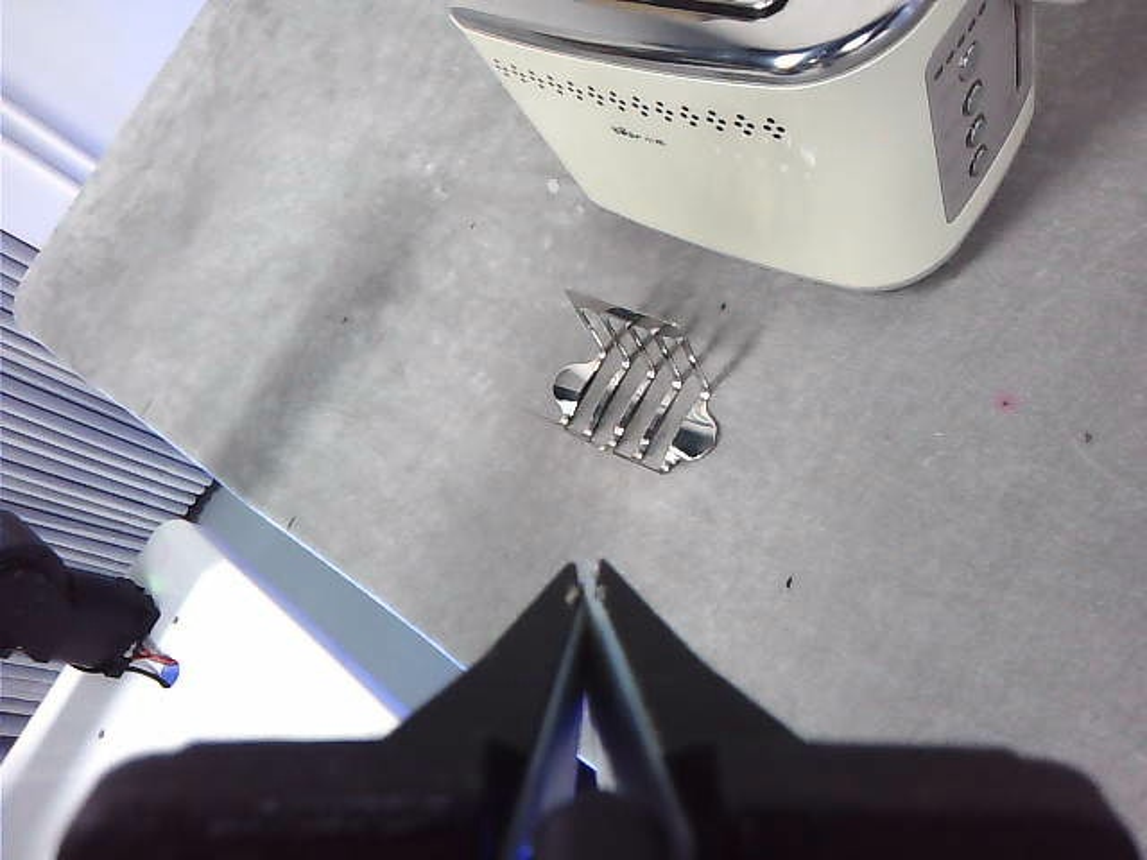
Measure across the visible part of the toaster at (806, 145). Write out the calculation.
Physical size ~ 23.9 cm
Opposite edges: (549, 145), (1018, 145)
Size in pixels = 1018 - 549 = 469 px
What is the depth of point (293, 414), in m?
0.599
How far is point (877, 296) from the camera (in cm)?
43.2
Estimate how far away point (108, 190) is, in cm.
83.9
